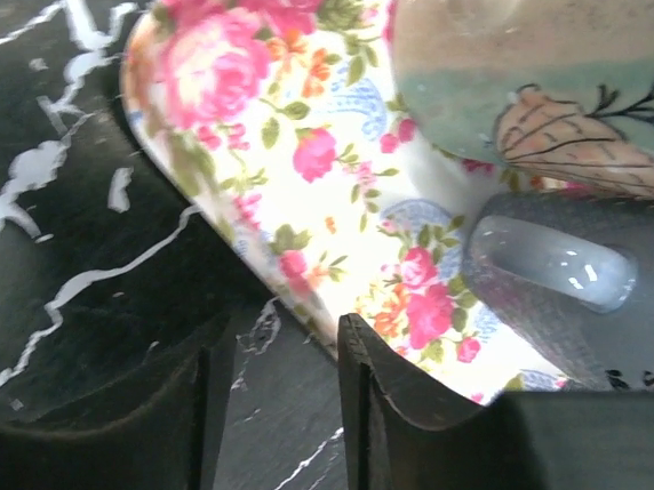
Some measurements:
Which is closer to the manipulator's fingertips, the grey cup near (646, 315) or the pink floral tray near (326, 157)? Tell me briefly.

The answer is the pink floral tray.

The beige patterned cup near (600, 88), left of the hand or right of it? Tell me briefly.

The answer is right.

